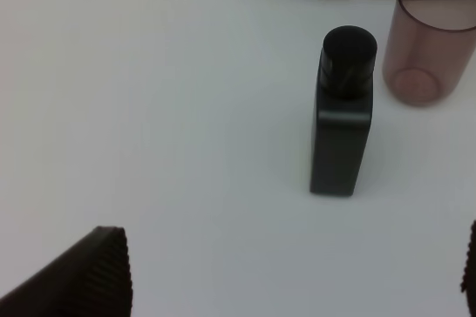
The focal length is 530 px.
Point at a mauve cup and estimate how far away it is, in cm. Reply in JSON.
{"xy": [435, 38], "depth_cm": 36.5}
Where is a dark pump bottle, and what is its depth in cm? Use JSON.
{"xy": [341, 117], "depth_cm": 31.3}
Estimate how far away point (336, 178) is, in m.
0.363
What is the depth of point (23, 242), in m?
0.360
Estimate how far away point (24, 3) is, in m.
0.497
